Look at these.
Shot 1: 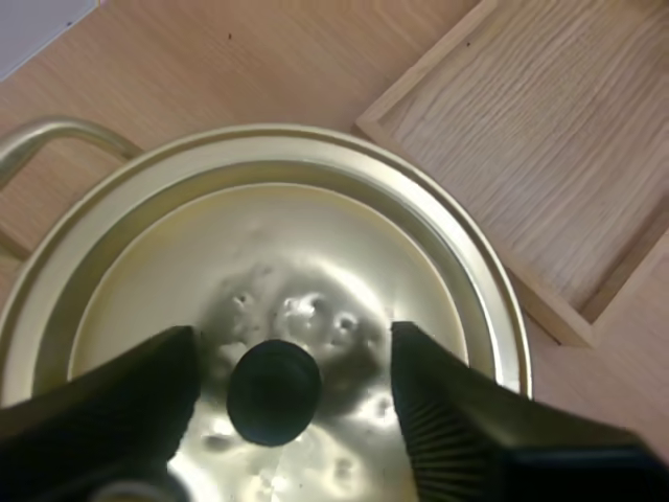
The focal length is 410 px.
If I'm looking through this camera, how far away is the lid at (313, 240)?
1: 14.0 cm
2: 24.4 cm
1
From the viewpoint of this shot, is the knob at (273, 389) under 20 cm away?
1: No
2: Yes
2
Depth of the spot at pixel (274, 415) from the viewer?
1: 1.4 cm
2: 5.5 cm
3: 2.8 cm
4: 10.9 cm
4
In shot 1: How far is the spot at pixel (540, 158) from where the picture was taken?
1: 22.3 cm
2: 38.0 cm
1
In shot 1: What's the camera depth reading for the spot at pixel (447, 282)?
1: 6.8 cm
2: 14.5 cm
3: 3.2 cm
2
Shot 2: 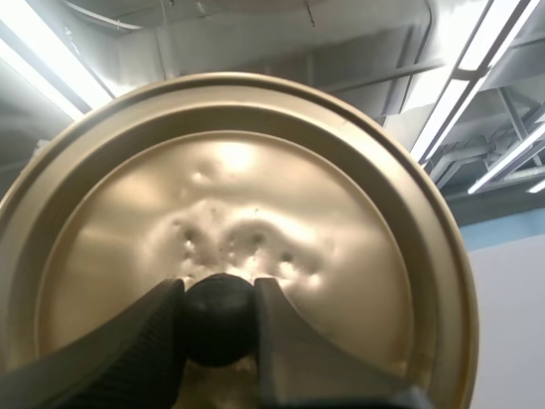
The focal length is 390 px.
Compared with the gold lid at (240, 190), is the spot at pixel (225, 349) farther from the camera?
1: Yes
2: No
2
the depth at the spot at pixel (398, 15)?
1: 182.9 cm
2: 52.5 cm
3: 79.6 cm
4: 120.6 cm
1
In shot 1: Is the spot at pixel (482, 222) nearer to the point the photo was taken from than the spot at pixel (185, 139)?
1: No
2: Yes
1
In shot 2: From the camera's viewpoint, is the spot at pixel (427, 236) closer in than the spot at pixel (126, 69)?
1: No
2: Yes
2
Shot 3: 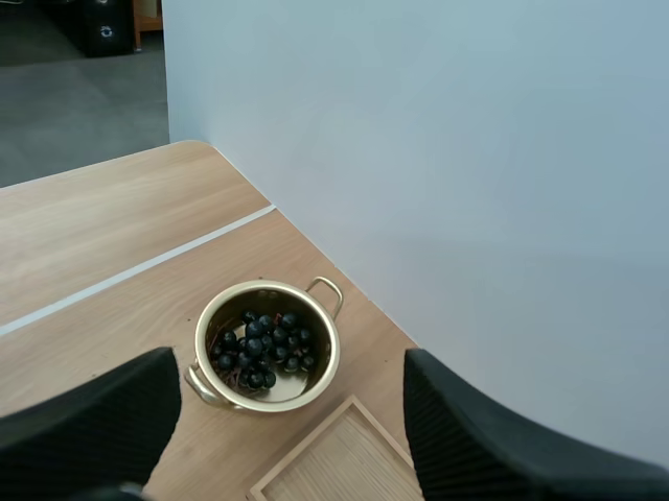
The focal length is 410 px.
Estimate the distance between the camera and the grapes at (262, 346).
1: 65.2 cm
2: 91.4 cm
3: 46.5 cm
3
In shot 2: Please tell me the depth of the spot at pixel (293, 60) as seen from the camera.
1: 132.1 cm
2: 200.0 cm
2
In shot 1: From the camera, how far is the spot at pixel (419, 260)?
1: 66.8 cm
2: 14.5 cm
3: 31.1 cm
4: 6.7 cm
2
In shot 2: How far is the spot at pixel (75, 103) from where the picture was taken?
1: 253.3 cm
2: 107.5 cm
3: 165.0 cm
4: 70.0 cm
3
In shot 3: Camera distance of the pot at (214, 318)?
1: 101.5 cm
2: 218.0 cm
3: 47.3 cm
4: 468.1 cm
3
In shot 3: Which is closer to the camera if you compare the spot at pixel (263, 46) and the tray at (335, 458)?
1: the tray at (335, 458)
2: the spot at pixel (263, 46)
1
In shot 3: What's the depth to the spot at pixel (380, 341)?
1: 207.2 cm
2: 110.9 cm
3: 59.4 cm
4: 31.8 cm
3
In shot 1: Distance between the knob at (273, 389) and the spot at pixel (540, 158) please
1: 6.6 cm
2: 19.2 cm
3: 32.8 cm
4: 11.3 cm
2
